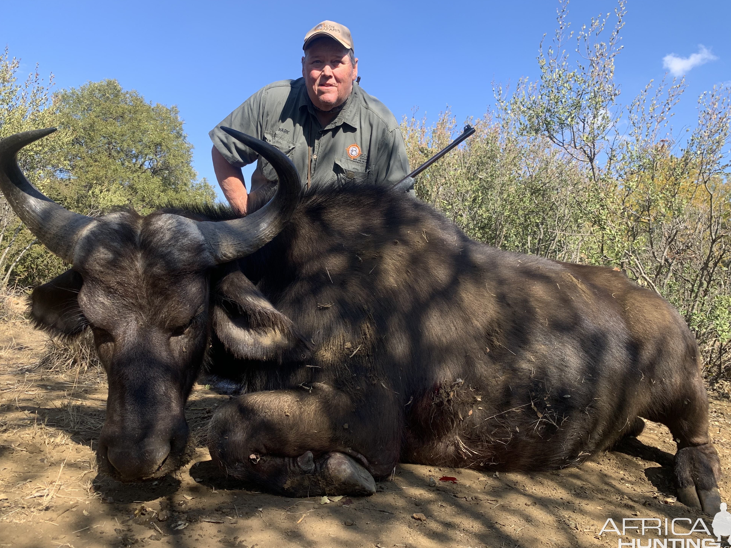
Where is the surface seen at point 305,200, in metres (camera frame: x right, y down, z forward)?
(-0.46, -0.57, 4.02)

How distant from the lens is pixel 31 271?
1300 cm

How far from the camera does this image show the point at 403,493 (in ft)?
10.6

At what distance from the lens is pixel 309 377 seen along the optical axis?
11.0 feet

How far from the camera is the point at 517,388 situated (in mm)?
3848

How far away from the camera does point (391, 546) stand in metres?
2.58

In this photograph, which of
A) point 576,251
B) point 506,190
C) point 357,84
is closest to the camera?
point 357,84

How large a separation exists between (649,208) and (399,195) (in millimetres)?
5159

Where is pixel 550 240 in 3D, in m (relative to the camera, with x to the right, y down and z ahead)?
(3.76, -0.69, 10.59)

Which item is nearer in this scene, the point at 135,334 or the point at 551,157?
the point at 135,334

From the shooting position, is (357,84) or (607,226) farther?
(607,226)

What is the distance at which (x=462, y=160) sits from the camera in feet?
44.6

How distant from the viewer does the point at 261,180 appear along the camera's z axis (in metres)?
5.81

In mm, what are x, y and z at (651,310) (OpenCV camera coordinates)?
(2488, 316, 4553)

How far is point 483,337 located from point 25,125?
1222cm

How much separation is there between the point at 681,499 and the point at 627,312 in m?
1.49

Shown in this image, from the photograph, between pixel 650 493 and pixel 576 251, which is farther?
pixel 576 251

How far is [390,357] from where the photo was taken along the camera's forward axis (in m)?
3.46

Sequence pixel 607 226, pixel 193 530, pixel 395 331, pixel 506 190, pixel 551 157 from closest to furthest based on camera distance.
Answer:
pixel 193 530
pixel 395 331
pixel 607 226
pixel 506 190
pixel 551 157

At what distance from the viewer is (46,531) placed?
2404mm

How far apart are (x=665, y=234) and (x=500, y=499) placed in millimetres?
5663

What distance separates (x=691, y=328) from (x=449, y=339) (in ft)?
15.8

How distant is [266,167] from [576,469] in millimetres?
4029
